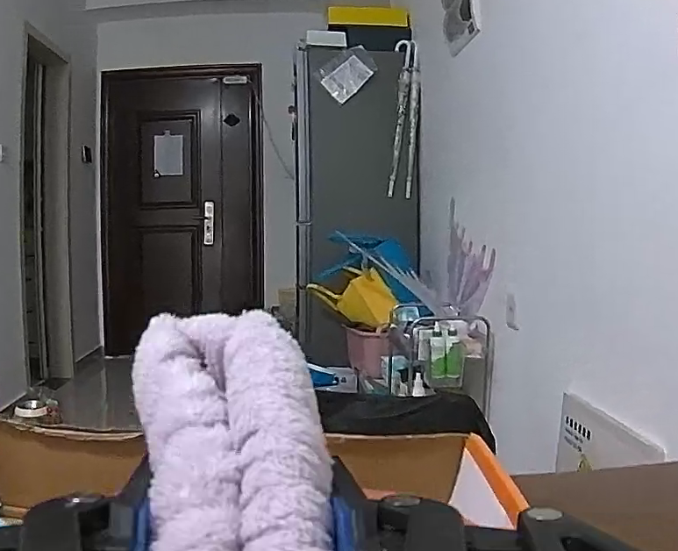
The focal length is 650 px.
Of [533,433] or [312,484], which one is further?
[533,433]

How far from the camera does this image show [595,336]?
127.4 centimetres

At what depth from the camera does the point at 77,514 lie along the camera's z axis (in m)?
0.086

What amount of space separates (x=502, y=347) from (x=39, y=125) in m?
2.997

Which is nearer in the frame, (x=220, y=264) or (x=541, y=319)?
(x=541, y=319)

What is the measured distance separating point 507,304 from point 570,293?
409 millimetres

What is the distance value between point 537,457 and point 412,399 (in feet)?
1.927

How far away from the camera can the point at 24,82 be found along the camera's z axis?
10.075 ft

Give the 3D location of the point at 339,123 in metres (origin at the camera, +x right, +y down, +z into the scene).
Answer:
(0.014, -0.684, 2.895)

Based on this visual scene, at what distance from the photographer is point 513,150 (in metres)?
1.749

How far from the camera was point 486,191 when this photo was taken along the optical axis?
200.8 centimetres

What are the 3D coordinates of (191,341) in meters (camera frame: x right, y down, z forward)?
(-0.034, 0.015, 0.147)

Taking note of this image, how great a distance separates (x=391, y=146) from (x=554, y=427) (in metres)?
1.769

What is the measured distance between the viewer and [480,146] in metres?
2.042

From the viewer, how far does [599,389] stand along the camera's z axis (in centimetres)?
123.8

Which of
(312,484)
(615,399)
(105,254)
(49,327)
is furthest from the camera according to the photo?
(105,254)

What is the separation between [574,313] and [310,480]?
1374mm

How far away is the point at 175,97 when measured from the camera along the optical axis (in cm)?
450.8

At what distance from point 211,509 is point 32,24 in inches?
146.13

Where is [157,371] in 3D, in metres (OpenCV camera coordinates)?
(-0.039, 0.021, 0.137)

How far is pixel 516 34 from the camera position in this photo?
5.408 feet

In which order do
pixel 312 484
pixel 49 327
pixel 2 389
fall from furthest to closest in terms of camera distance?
pixel 49 327 > pixel 2 389 > pixel 312 484
